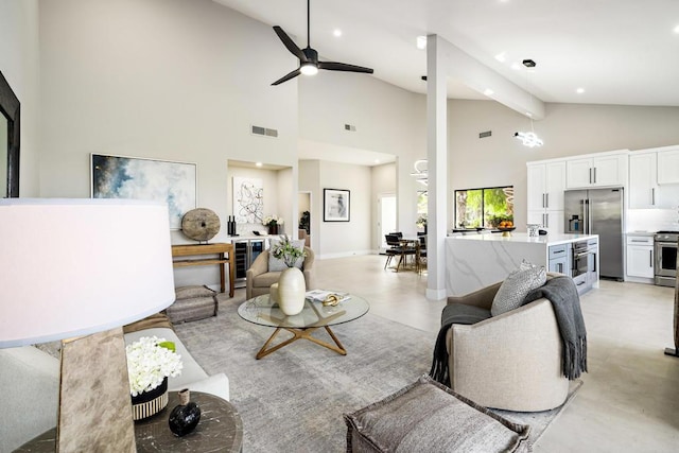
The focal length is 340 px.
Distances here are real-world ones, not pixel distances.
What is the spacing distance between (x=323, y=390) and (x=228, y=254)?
12.1 feet

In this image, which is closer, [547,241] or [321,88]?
[547,241]

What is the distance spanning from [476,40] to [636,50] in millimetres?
1986

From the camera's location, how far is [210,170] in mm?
5676

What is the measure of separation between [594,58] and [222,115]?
5783 mm

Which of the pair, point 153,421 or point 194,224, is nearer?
point 153,421

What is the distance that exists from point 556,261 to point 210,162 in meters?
5.38

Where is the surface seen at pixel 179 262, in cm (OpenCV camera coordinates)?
(-245, 55, 515)

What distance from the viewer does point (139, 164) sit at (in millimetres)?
5000

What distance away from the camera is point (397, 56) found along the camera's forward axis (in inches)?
273

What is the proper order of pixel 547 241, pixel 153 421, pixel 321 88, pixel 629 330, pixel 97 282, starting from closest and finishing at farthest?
pixel 97 282
pixel 153 421
pixel 629 330
pixel 547 241
pixel 321 88

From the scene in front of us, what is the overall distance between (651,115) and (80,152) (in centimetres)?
966

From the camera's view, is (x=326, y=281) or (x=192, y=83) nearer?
(x=192, y=83)

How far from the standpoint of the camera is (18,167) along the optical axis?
2568 mm

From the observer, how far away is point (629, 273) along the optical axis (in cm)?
607

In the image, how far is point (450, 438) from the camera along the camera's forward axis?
3.97 ft

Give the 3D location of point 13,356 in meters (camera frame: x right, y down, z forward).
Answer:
(-1.19, 0.48, 1.23)

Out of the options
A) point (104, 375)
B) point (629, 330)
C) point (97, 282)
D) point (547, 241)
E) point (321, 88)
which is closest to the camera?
point (97, 282)

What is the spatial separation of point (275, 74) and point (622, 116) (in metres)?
6.91

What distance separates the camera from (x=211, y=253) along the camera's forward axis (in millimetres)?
5406

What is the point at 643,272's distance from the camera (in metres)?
5.91

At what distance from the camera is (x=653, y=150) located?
19.7 ft

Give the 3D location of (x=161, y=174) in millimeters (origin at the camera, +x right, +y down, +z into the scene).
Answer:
(-2748, -804, 5195)
